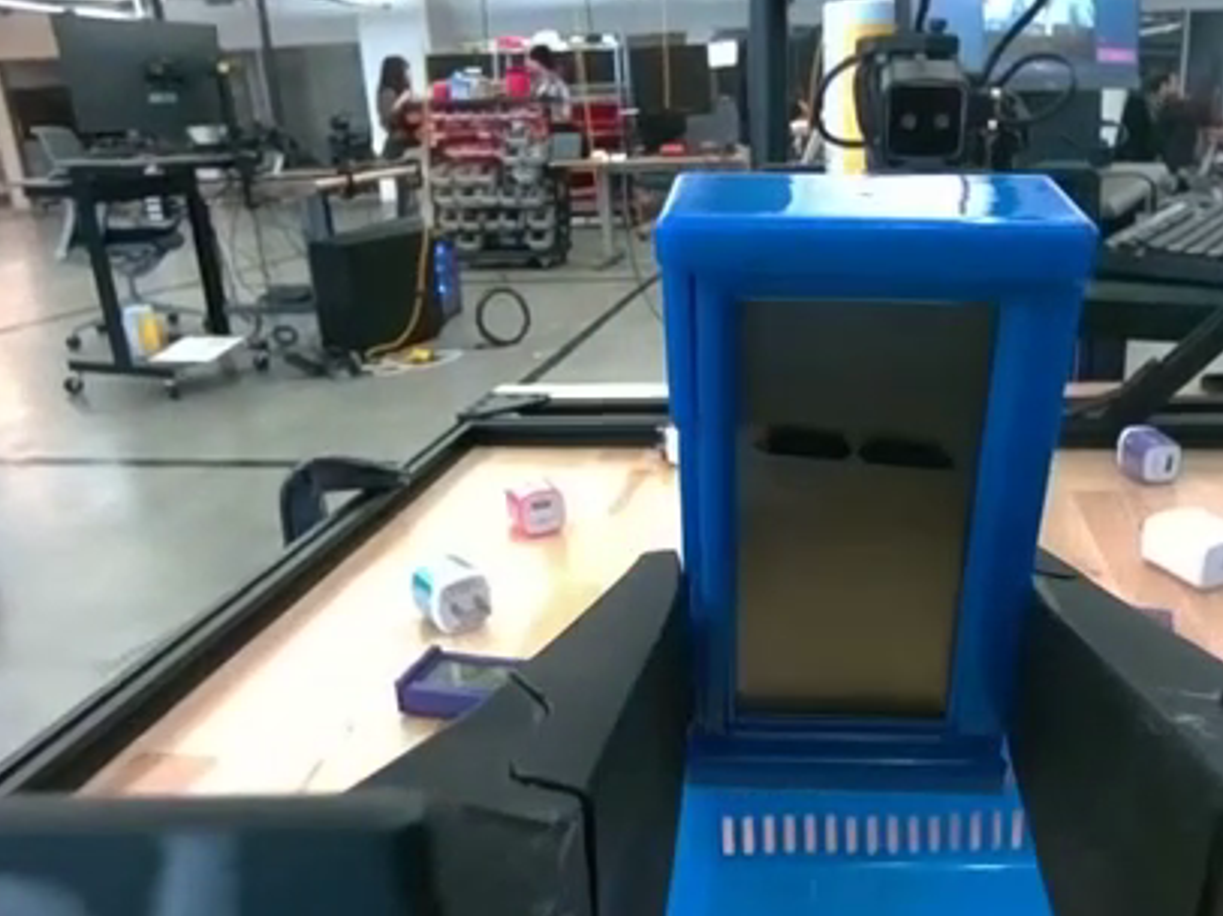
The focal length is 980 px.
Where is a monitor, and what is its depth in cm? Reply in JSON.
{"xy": [134, 64], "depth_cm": 331.8}
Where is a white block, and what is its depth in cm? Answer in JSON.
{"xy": [1200, 546], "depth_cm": 51.5}
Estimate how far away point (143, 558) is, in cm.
249.2
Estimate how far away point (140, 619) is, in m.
2.207
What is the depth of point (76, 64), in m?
3.201
